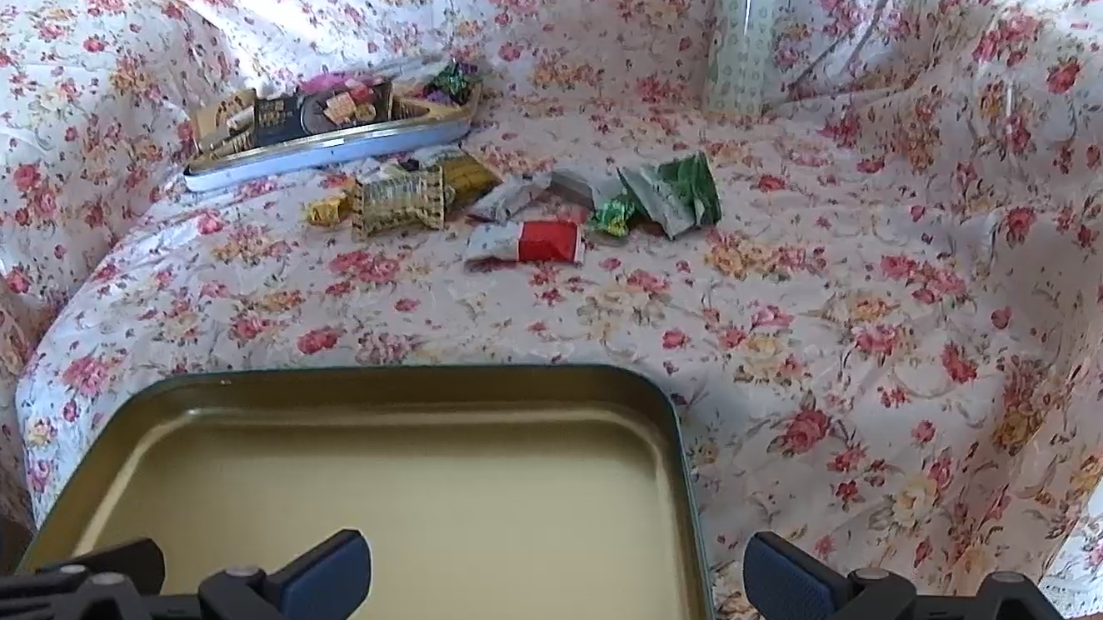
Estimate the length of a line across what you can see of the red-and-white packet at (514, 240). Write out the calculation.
Physical size ≈ 7.5 cm
Endpoints: (468, 240), (582, 242)
Size in pixels = sqrt((582 - 468)^2 + (242 - 240)^2) = 114 px
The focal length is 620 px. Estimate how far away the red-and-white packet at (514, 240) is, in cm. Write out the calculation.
Distance = focal length * physical size / size in pixels = 620 * 7.5 / 114 = 40.8 cm
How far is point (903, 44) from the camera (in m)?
0.459
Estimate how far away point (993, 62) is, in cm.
30.1
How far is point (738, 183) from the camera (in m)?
0.464
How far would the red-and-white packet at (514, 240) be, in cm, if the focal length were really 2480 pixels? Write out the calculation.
Distance = focal length * physical size / size in pixels = 2480 * 7.5 / 114 = 163.2 cm
